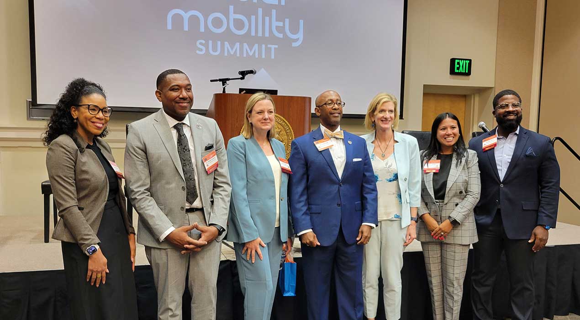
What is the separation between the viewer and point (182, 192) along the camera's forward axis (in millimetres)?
2039

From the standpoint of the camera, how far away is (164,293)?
201cm

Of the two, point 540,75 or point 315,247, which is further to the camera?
point 540,75

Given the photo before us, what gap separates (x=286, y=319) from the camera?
9.29 ft

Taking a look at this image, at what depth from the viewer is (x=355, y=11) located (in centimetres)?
590

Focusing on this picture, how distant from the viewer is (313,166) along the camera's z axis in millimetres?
2371

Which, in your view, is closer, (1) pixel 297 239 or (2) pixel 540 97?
(1) pixel 297 239

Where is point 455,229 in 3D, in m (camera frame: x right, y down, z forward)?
(1.04, 0.44, 2.60)

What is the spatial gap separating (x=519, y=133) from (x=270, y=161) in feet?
5.40

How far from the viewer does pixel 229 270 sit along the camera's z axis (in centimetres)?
279

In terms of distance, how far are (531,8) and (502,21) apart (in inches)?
19.4

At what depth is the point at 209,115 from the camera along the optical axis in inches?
133

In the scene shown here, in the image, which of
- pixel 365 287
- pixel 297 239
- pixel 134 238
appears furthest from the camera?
pixel 297 239

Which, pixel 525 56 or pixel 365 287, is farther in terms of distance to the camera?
pixel 525 56

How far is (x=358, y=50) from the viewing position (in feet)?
19.5

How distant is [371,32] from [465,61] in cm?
166

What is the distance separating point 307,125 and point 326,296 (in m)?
1.36

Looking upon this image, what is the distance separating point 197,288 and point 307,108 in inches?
66.7

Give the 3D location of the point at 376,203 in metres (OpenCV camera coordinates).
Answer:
(0.51, 0.26, 2.42)

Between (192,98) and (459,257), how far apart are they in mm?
1894

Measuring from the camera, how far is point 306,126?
325 cm

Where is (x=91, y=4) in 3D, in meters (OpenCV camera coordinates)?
(-2.32, -1.81, 4.82)

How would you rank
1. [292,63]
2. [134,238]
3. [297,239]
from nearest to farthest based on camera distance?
1. [134,238]
2. [297,239]
3. [292,63]
